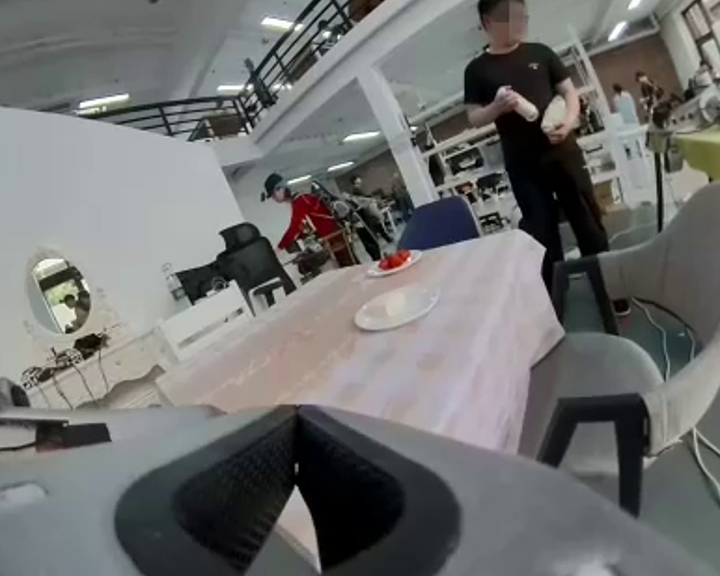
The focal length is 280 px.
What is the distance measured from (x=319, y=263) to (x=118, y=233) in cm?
157.3

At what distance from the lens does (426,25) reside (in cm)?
213.4

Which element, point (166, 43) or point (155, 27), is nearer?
point (155, 27)

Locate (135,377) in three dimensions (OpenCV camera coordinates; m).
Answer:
(-1.303, 0.574, 1.320)

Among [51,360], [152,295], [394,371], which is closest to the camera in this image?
[394,371]

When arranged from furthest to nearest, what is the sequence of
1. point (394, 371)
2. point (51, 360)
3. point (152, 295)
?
point (152, 295) > point (51, 360) > point (394, 371)

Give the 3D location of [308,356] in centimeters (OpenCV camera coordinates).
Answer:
(-8.2, 11.4, 45.4)

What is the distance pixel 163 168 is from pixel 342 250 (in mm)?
1678

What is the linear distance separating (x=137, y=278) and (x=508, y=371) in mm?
2246

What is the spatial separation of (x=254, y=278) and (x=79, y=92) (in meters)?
6.069

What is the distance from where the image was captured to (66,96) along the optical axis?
2.826m

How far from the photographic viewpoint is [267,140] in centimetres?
386.2

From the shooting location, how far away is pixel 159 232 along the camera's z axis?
5.967ft

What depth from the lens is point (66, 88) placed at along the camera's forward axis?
106.30 inches

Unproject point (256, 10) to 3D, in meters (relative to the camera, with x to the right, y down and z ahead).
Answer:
(-1.479, -4.631, 3.205)

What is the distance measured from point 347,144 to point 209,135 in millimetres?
2554

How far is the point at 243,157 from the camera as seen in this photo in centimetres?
376.6

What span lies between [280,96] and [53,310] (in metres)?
4.047

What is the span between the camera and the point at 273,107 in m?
3.418

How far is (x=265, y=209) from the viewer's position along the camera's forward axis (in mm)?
4757

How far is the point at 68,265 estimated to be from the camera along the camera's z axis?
4.232 feet

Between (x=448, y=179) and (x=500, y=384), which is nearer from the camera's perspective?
(x=500, y=384)

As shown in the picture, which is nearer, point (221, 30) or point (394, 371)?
point (394, 371)
